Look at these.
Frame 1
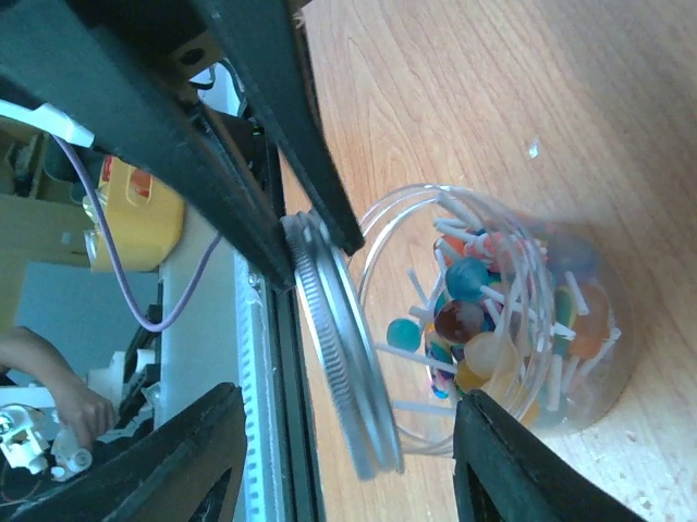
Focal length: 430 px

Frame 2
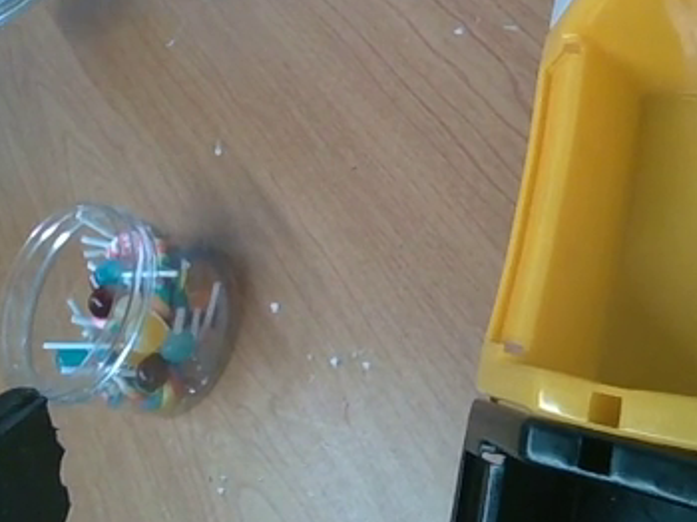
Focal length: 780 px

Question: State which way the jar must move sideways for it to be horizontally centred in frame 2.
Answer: right

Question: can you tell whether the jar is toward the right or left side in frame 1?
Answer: right

